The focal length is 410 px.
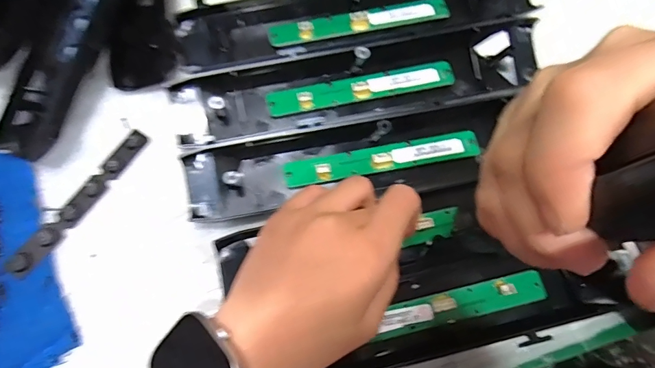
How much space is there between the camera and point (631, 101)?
0.347ft

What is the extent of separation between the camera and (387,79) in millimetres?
311

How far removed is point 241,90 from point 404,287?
181 mm

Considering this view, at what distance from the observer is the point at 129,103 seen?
11.66 inches

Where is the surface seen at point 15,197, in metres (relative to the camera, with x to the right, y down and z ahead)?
(-0.217, 0.009, 0.267)

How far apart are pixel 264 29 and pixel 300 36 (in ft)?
0.094

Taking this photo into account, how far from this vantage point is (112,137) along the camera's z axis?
288 mm

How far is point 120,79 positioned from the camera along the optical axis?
294 millimetres

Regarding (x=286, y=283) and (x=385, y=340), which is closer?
(x=286, y=283)

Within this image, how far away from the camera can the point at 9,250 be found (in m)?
0.256

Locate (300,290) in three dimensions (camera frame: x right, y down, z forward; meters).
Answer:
(-0.013, 0.051, 0.190)

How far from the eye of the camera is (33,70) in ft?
0.919

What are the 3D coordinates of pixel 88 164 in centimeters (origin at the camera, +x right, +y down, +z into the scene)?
(-17.1, -1.4, 27.9)

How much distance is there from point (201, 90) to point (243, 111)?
33 mm

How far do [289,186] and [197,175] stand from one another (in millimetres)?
64

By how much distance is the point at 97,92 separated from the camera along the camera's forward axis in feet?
0.942

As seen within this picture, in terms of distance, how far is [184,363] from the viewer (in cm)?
18.0

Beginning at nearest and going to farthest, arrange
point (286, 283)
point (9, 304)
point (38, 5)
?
point (286, 283)
point (9, 304)
point (38, 5)

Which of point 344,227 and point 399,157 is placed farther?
point 399,157

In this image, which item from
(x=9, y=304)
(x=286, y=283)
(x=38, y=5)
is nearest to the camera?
(x=286, y=283)

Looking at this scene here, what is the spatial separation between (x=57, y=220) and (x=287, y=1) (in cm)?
23.1

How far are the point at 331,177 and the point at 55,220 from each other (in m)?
0.194

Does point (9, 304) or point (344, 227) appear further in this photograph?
point (9, 304)
